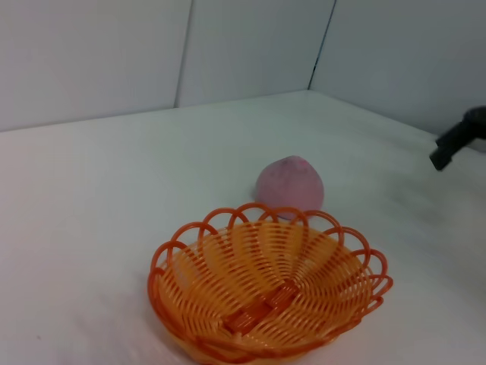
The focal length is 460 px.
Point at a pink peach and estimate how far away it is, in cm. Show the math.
Location: (290, 186)
Endpoints: (257, 179), (323, 186)
Apparent size = sqrt((323 - 257)^2 + (186 - 179)^2) = 66 px
Real size ≈ 6.1 cm
Distance = focal length * real size / apparent size = 460 * 6.1 / 66 = 42.5 cm
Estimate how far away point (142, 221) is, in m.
0.372
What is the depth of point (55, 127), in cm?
50.0
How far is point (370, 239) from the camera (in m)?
0.427
